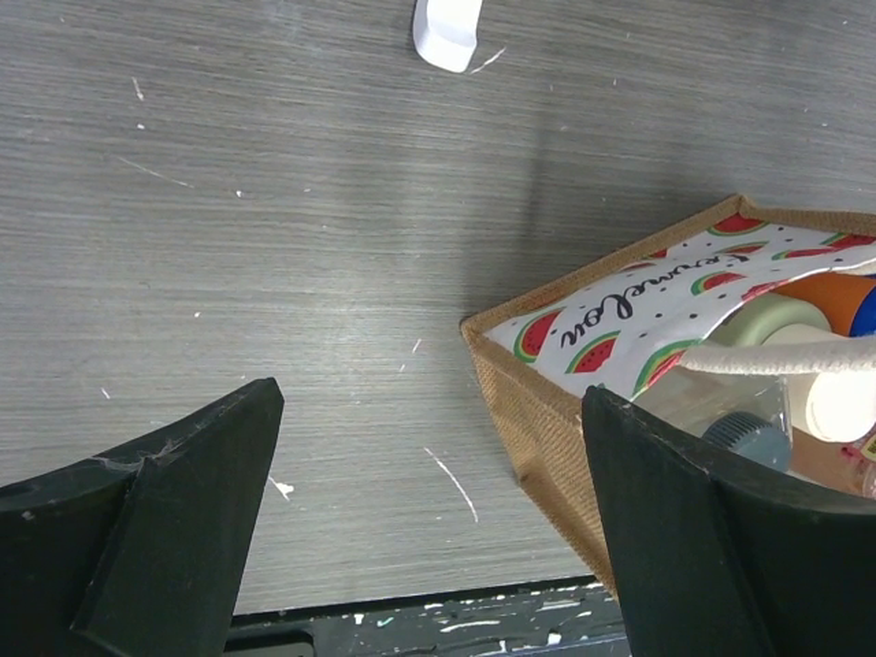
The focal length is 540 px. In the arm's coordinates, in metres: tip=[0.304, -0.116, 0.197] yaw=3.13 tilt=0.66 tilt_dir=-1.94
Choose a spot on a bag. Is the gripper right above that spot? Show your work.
Bag: pixel (549, 471)
Where the gripper would land: (351, 278)
Offset right in the picture ≈ 0.099 m
Offset up in the picture ≈ -0.100 m
Picture right, in the arm's axes = (cos(yaw), sin(yaw)) = (cos(3.13), sin(3.13)) = (-1.000, 0.012)
Picture up, in the arm's axes = (-sin(yaw), cos(yaw)) = (-0.012, -1.000)
Move = offset right × picture right + offset up × picture up = 0.099 × (-1.000, 0.012) + (-0.100) × (-0.012, -1.000) = (-0.098, 0.101) m
New position = tip + move = (0.304, -0.116) + (-0.098, 0.101) = (0.206, -0.015) m
Distance to move = √((-0.098)² + 0.101²) = 0.141 m
Lined up (within 0.02 m)? 0.141 ≥ 0.02, so no
